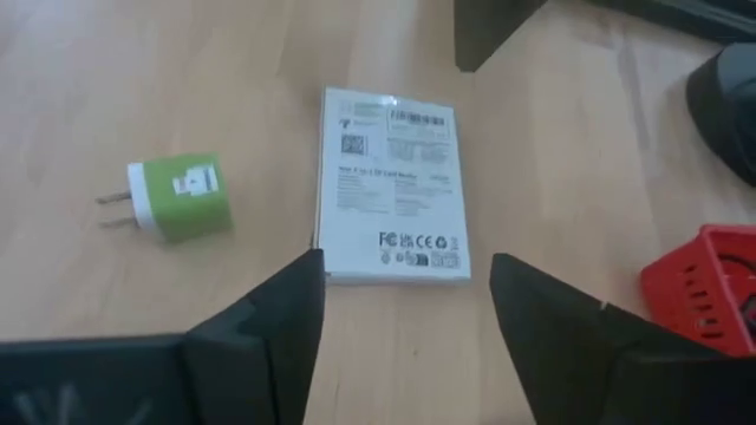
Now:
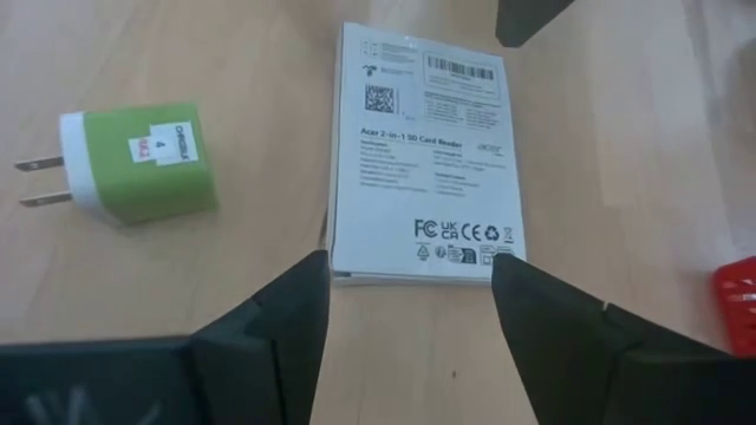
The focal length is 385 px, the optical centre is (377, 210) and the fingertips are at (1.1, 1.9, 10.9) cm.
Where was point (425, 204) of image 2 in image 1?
[387, 222]
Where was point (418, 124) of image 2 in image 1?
[383, 162]
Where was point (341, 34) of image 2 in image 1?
[324, 97]
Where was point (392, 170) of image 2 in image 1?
[362, 197]
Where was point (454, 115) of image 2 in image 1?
[411, 153]
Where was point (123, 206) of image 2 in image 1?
[170, 225]
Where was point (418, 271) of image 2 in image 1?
[381, 272]
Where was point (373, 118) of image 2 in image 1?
[348, 159]
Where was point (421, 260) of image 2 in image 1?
[384, 263]
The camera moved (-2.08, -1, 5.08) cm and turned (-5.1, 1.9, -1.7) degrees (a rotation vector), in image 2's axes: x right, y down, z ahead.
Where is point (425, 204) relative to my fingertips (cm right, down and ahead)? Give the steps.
Match in image 1: (387, 222)
Lens distortion: small
Without the rotation = (387, 222) rotated by (5.1, -1.9, 1.7) degrees = (374, 188)
Shift in x = 374 - 425 = -51 px
Pixels from centre = 374 - 377 = -3 px
Depth = (focal length * move right - pixels from centre * move ahead) / shift = (385 * (-2.08) - (-3) * 5.08) / (-51) = (-800.8 - (-15.24)) / (-51) = -785.56 / (-51) = 15.4 cm
Right of the camera = (x - centre x) * depth / focal length = (425 - 377) * 15.4 / 385 = 1.9 cm
Down from the camera = (y - centre y) * depth / focal length = (204 - 210) * 15.4 / 385 = -0.2 cm
From the fingertips = (right, down, depth) - fingertips = (1.9, -0.2, 15.4) - (1.1, 1.9, 10.9) = (0.8, -2.1, 4.5) cm
Between the fingers? no
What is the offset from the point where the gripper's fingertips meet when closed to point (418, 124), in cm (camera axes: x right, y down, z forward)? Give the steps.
Match in image 1: (383, 162)
Lens distortion: small
Without the rotation = (383, 162) rotated by (5.1, -1.9, 1.7) degrees = (372, 127)
Shift in x = 372 - 418 = -46 px
Pixels from centre = 372 - 377 = -5 px
Depth = (focal length * move right - pixels from centre * move ahead) / shift = (385 * (-2.08) - (-5) * 5.08) / (-46) = (-800.8 - (-25.4)) / (-46) = -775.4 / (-46) = 16.9 cm
Right of the camera = (x - centre x) * depth / focal length = (418 - 377) * 16.9 / 385 = 1.8 cm
Down from the camera = (y - centre y) * depth / focal length = (124 - 210) * 16.9 / 385 = -3.8 cm
From the fingertips = (right, down, depth) - fingertips = (1.8, -3.8, 16.9) - (1.1, 1.9, 10.9) = (0.7, -5.7, 6.0) cm
Between the fingers? no
